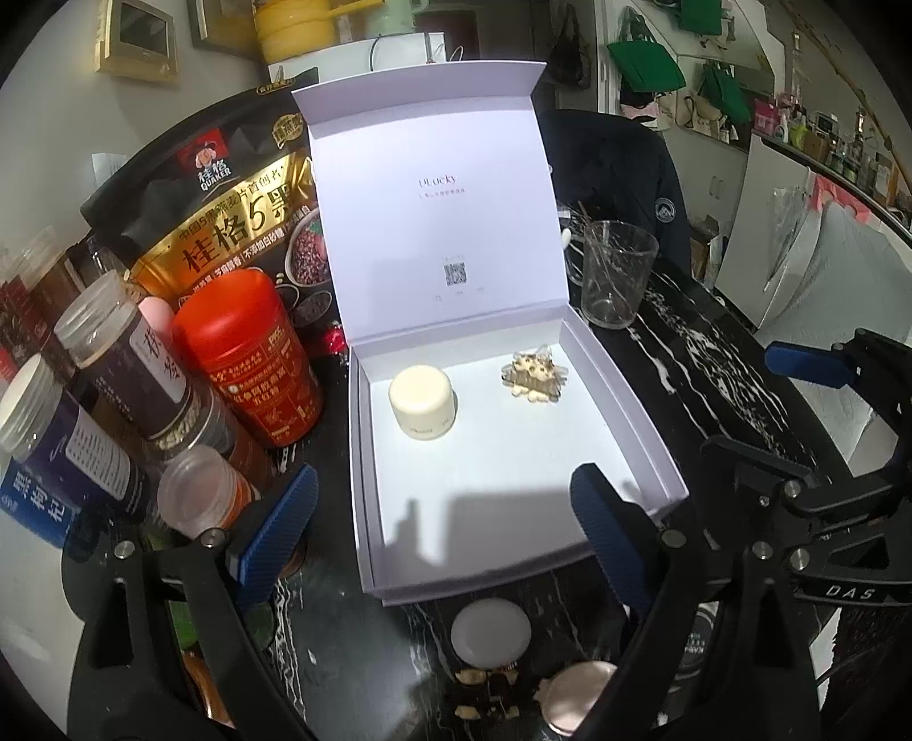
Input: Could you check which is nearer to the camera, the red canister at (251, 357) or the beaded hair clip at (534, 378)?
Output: The red canister
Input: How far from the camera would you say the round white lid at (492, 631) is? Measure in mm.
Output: 164 millimeters
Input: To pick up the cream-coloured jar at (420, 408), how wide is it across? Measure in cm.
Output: 5 centimeters
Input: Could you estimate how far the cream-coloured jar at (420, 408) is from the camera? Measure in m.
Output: 0.28 meters
